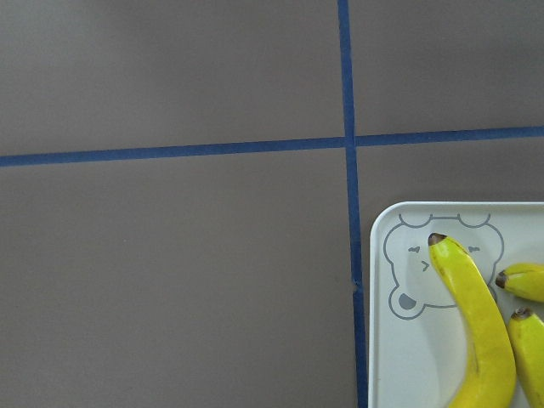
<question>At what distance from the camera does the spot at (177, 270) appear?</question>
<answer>About 36.6 centimeters.</answer>
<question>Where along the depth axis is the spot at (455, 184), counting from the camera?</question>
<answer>It's roughly 37.0 centimeters from the lens.</answer>
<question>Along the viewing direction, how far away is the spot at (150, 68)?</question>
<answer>That's 36.5 centimeters.</answer>
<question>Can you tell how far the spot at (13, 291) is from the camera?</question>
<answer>I'd say 36.3 centimeters.</answer>
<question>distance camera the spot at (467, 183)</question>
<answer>It's about 37.0 centimeters away.</answer>
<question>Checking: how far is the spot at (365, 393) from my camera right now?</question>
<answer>36.8 centimeters from the camera.</answer>
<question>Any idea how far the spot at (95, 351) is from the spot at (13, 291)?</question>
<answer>Somewhere around 9.4 centimeters.</answer>
